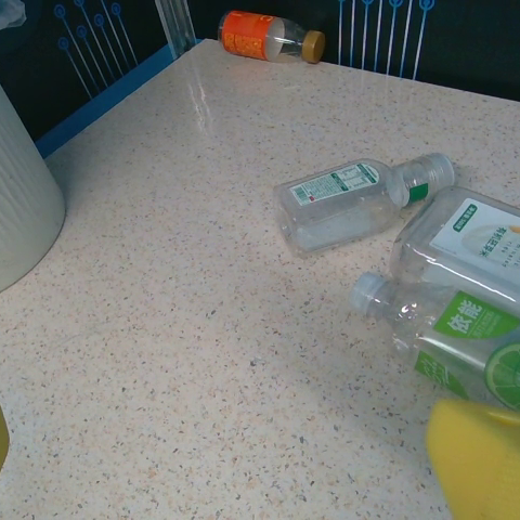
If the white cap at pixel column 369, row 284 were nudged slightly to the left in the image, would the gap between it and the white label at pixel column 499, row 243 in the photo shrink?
no

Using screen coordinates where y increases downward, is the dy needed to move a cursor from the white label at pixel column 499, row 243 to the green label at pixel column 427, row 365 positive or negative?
positive

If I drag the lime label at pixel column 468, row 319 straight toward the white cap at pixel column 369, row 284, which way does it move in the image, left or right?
left

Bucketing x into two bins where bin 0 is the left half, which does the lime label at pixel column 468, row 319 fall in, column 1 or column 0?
column 1

